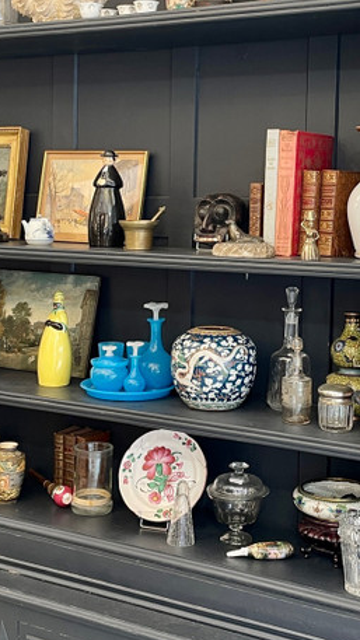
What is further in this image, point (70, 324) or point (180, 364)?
point (70, 324)

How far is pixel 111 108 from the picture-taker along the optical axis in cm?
249

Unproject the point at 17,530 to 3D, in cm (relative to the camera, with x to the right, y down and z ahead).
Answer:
(-39, 50, 233)

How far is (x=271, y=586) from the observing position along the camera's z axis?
6.45ft

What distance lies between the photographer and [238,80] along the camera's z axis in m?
2.26

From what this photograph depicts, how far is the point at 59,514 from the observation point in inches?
94.0

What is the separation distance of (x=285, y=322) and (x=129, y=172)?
59 cm

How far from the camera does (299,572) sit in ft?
6.65

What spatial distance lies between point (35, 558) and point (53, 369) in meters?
0.45

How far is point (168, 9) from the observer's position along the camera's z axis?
2.10 m

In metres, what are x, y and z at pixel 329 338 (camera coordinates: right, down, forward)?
(0.35, 0.04, 2.21)

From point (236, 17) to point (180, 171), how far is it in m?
0.55

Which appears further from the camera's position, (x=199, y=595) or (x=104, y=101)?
(x=104, y=101)

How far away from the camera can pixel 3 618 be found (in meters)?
2.24

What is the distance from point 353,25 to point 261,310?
72 centimetres

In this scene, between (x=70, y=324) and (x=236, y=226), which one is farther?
(x=70, y=324)

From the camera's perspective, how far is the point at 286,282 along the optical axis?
227cm

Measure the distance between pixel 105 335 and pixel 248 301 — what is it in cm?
45

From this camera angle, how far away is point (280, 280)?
2275mm

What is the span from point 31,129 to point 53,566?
1176mm

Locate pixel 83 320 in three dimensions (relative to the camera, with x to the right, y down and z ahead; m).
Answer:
(-0.26, 0.00, 2.56)
